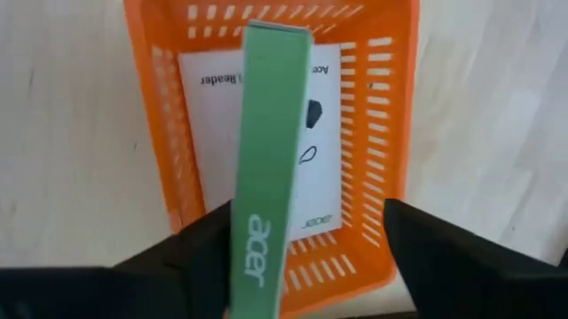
(1) Is the orange basket seen at (164, 133) at a distance of less than 1 inch from the tips of the gripper fingers?
Solution: no
(2) If you want to line up with the green box seen at (270, 159), is it a left or a right move?
Solution: The green box seen at (270, 159)? left.
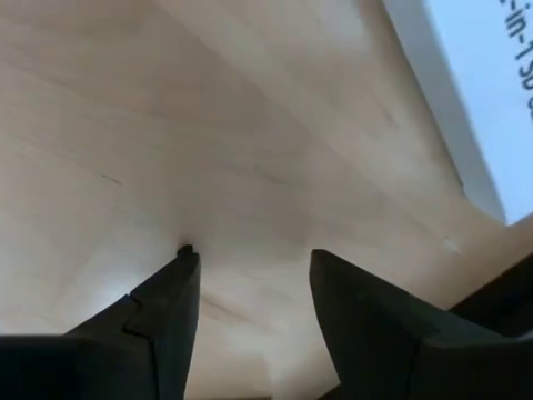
(3) Is the white box seen at (500, 95) at a distance of less than 1.4 inches from the tips of the gripper fingers?
Solution: no
